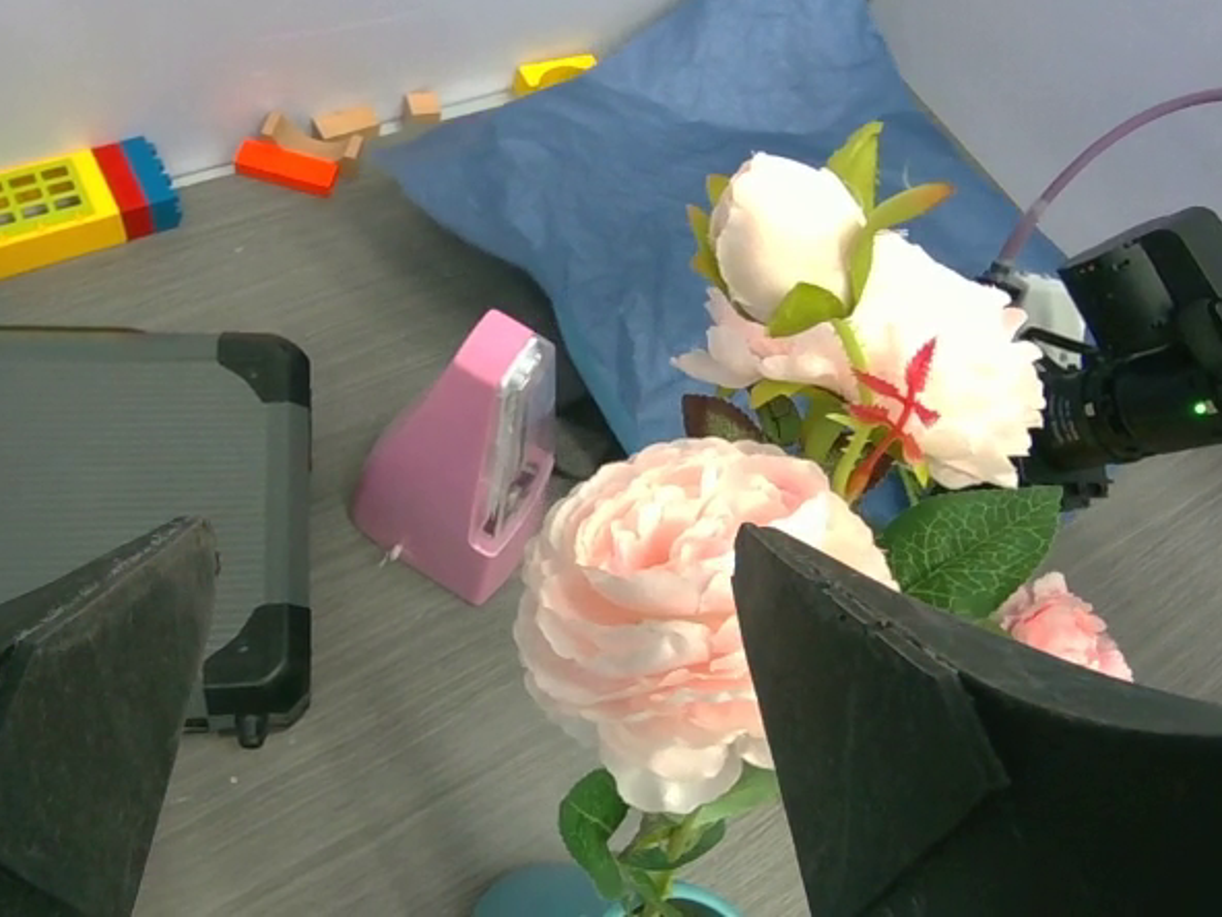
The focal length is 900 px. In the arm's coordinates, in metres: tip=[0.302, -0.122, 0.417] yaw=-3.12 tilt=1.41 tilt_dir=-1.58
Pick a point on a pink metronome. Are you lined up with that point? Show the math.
Pink metronome: pixel (459, 463)
Spot straight below the gripper: (372, 823)
Offset right in the image ≈ 0.031 m
Offset up in the image ≈ 0.157 m
Image right, in the arm's axes = (cos(yaw), sin(yaw)) = (cos(-3.12), sin(-3.12)) = (-1.000, -0.022)
Image up, in the arm's axes = (-sin(yaw), cos(yaw)) = (0.022, -1.000)
Move = offset right × image right + offset up × image up = 0.031 × (-1.000, -0.022) + 0.157 × (0.022, -1.000) = (-0.028, -0.158) m
Goal = tip + move = (0.302, -0.122) + (-0.028, -0.158) = (0.274, -0.280) m
Distance to move = √((-0.028)² + (-0.158)²) = 0.160 m
Lined up (within 0.02 m)? 0.160 ≥ 0.02, so no
